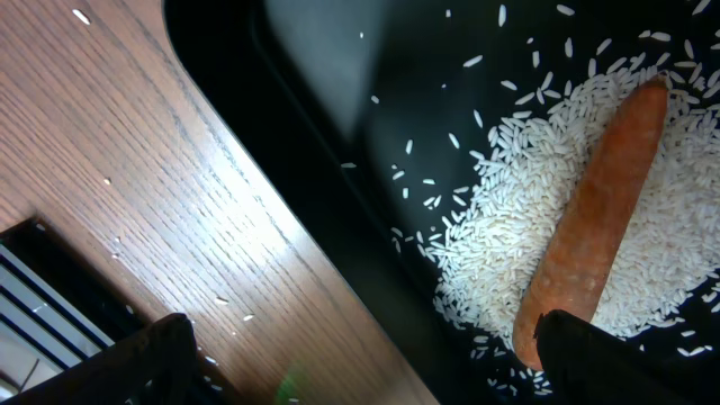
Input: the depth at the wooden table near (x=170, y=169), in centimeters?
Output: 17.7 centimeters
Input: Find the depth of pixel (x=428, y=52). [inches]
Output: 5.4 inches
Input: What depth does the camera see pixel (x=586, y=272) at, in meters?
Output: 0.144 meters
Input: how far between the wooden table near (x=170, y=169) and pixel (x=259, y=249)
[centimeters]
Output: 5.8 centimeters
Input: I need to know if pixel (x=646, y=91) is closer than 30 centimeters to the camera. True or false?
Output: True
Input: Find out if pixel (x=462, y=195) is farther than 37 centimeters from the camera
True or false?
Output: False
